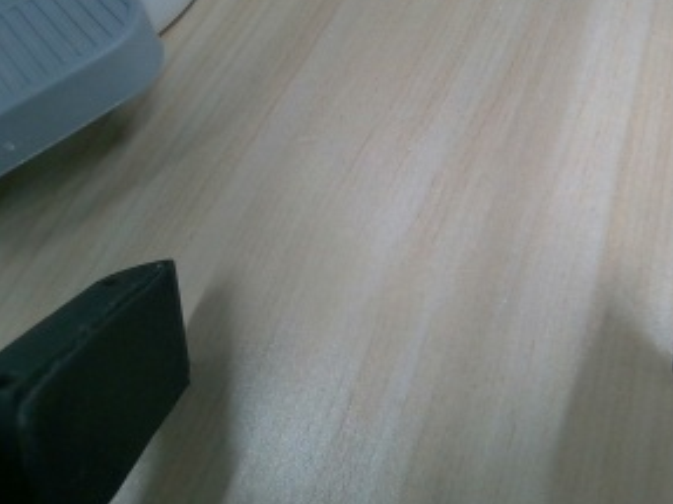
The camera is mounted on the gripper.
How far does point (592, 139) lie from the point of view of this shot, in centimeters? 11.8 centimeters
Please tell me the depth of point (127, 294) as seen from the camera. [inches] 2.9 inches
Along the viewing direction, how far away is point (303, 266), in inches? 4.2 inches
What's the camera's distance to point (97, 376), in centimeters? 6.6 centimeters
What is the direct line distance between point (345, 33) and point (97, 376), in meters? 0.109 meters
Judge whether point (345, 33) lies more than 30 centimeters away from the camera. no
